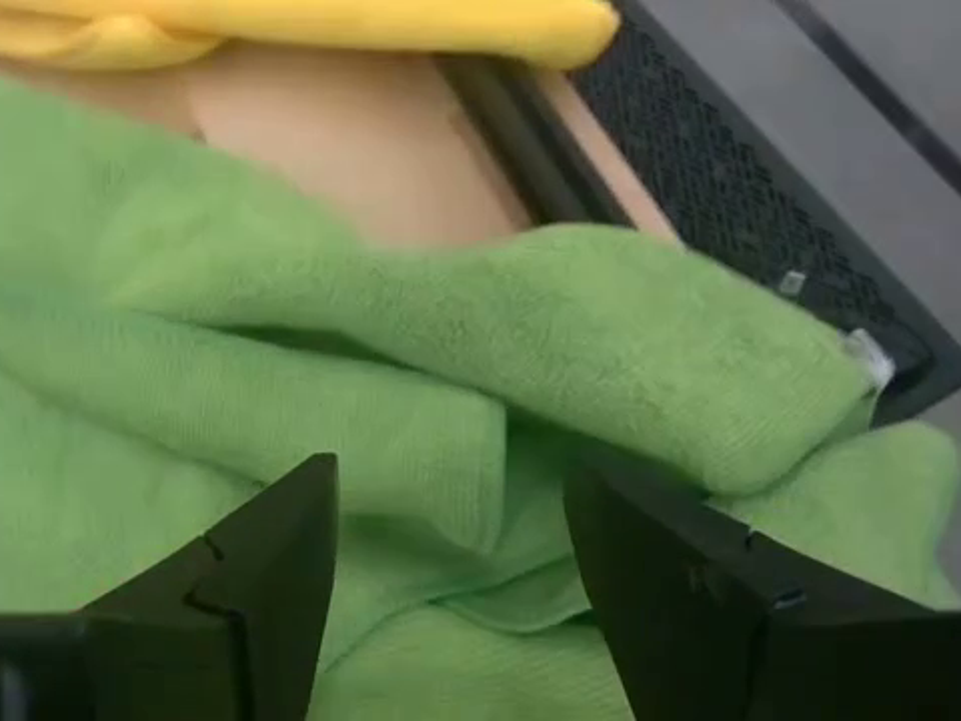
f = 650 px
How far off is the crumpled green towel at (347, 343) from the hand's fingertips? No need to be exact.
0.06 m
